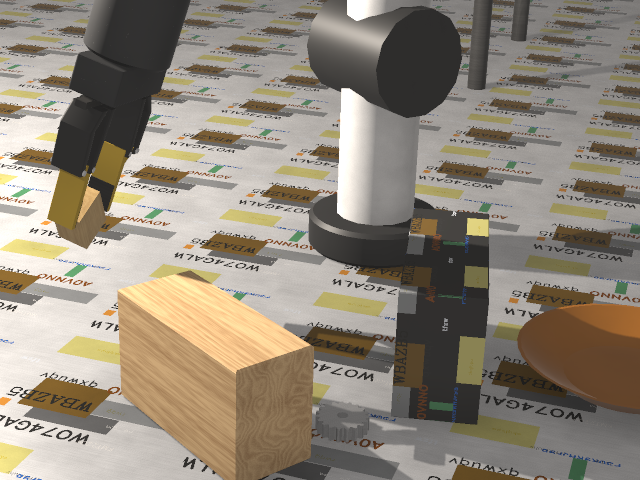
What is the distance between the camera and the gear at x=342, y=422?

82.1 cm.

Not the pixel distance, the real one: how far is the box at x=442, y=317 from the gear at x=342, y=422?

10.4 cm.

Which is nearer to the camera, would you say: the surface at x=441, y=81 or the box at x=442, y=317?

The box at x=442, y=317.

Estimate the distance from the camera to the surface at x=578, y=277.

110.1 cm.

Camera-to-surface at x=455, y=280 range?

83.4 cm.

